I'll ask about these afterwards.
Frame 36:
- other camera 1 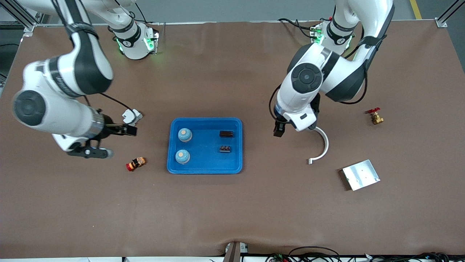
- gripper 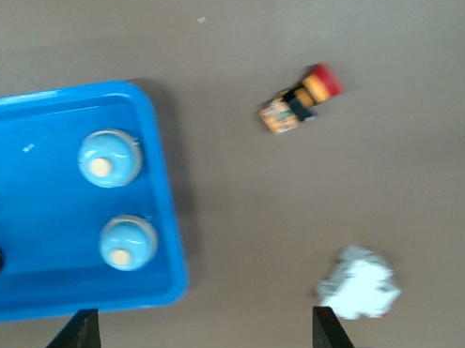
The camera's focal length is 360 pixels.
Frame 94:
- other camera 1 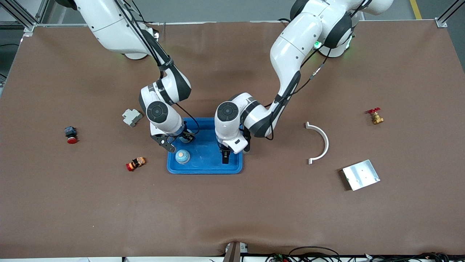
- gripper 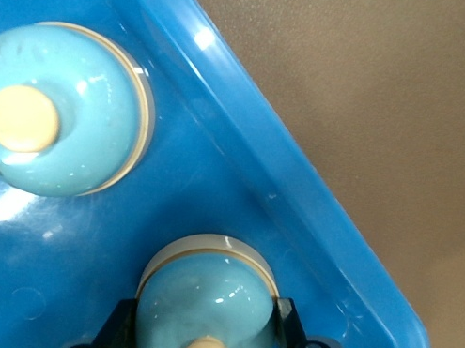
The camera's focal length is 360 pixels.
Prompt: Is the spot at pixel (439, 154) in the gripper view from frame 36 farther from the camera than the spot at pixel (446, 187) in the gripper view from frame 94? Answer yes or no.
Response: Yes

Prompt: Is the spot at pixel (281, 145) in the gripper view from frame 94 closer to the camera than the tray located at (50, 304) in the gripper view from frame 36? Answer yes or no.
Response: Yes

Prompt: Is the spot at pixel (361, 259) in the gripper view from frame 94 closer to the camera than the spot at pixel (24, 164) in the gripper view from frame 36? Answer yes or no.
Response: Yes

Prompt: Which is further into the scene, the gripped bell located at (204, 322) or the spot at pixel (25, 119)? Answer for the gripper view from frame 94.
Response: The gripped bell located at (204, 322)

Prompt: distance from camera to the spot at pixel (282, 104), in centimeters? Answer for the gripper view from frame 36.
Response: Roughly 36.0 centimeters

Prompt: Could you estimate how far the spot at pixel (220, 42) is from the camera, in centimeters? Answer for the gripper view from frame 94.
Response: Roughly 11.0 centimeters

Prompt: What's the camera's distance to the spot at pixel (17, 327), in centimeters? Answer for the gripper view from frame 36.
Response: Roughly 48.5 centimeters

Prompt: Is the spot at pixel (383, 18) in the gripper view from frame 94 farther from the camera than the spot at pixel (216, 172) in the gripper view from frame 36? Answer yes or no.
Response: No

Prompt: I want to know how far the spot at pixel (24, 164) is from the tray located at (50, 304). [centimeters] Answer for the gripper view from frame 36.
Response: Roughly 18.0 centimeters

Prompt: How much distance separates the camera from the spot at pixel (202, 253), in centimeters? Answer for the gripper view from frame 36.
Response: Roughly 44.4 centimeters

